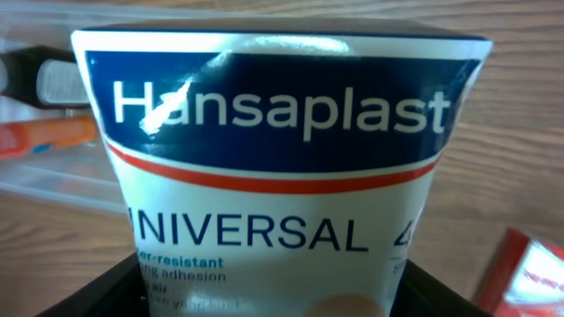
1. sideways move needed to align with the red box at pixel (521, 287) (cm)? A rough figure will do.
The lateral shift required before the jaws line up with the red box is 20 centimetres to the right.
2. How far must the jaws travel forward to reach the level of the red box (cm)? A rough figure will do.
Looking down the gripper's axis, the fingertips are behind the red box by 9 centimetres.
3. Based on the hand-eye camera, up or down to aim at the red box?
In my own camera frame, to point at the red box I have to go down.
